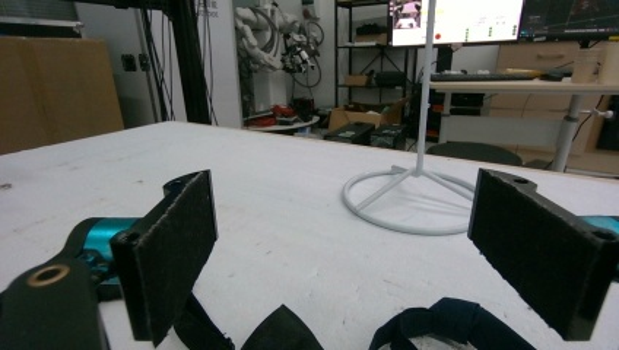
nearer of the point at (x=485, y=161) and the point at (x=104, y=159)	point at (x=104, y=159)
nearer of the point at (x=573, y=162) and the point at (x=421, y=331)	point at (x=421, y=331)
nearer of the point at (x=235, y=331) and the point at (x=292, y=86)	point at (x=235, y=331)
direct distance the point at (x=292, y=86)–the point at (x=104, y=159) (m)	3.202
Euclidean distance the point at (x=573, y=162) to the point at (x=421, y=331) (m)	2.590
